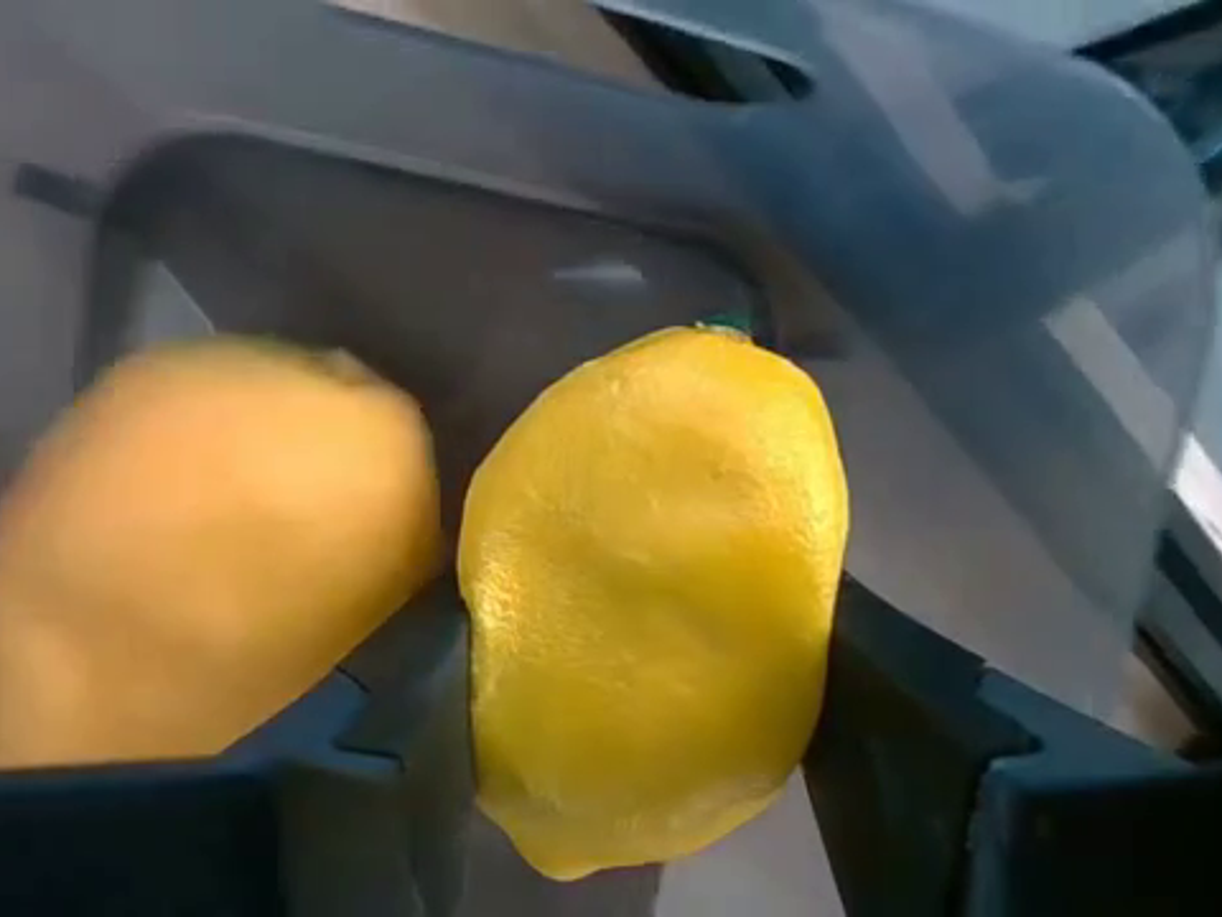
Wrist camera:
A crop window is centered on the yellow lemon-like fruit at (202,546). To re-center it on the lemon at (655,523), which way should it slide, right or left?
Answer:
right
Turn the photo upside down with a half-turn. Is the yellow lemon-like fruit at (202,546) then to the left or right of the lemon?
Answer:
right
